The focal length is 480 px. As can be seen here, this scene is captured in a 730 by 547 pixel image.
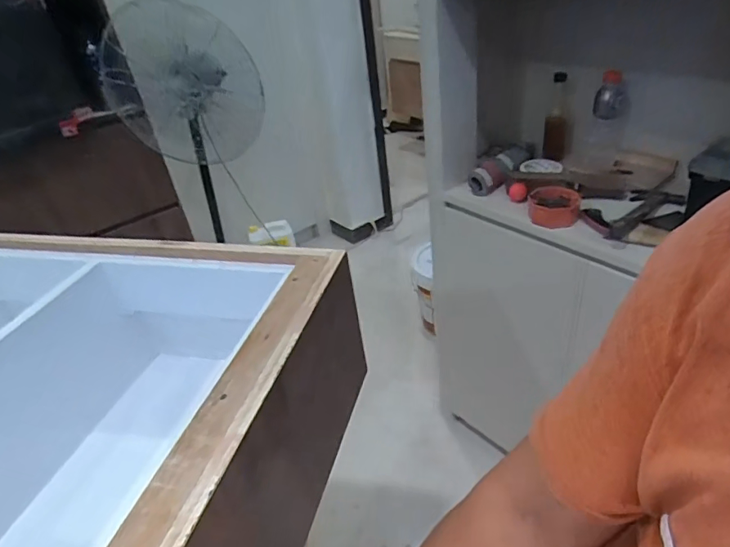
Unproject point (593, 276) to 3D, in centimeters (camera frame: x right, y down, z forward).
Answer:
(42.6, 0.5, 86.6)

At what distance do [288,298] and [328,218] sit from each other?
2.134 metres

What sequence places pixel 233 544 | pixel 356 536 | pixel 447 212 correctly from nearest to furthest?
1. pixel 233 544
2. pixel 447 212
3. pixel 356 536

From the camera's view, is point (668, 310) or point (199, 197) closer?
point (668, 310)

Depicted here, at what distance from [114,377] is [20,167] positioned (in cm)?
140.1

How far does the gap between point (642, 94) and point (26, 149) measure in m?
1.980

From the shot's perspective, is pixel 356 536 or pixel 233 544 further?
pixel 356 536

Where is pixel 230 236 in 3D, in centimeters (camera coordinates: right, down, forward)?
(-65.2, -18.3, 244.5)

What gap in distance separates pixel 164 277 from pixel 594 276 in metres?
0.737

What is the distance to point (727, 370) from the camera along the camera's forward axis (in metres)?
0.205

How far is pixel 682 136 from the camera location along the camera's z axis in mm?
1256

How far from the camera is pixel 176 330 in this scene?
82.1 cm

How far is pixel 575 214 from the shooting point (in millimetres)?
930

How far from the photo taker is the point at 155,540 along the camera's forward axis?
380 millimetres

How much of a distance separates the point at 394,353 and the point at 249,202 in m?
1.080

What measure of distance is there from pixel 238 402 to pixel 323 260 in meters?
0.252

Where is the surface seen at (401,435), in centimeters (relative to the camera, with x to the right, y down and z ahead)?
(12.5, 53.8, 159.5)

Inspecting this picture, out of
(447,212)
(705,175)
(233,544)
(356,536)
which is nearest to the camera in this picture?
(233,544)

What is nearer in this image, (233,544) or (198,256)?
(233,544)

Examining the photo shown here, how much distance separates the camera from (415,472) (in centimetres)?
150.8

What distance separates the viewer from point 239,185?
2.273m

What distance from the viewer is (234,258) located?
2.397ft

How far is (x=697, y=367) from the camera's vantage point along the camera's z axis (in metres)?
0.217
